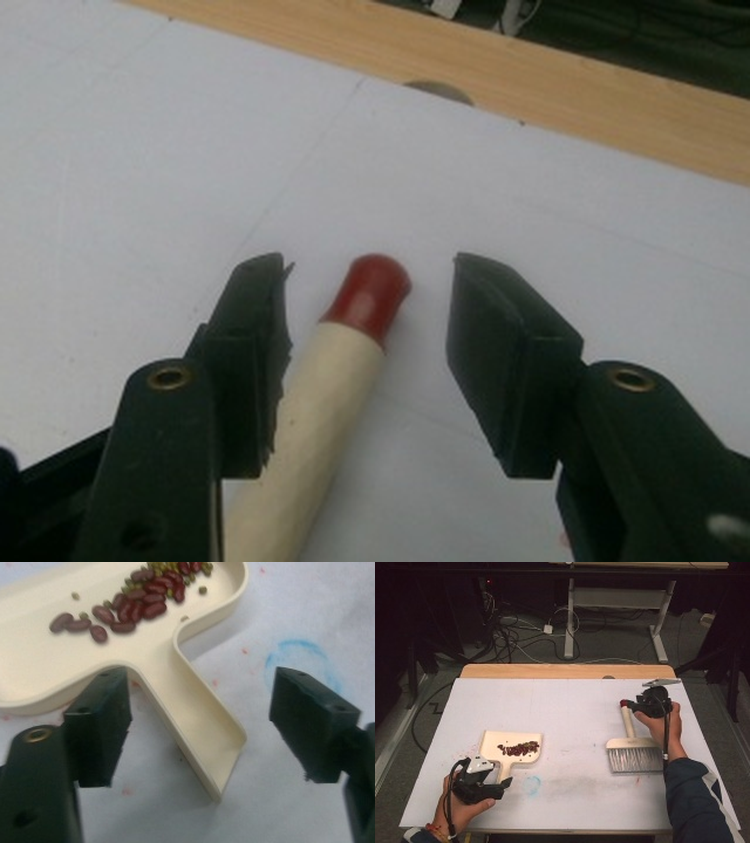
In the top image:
the spot at column 15, row 256 camera depth ... 0.184 m.
the brush handle @ column 329, row 387 depth (from camera) ... 0.144 m.
more distant: the spot at column 263, row 232 or the spot at column 701, row 24 ... The spot at column 701, row 24.
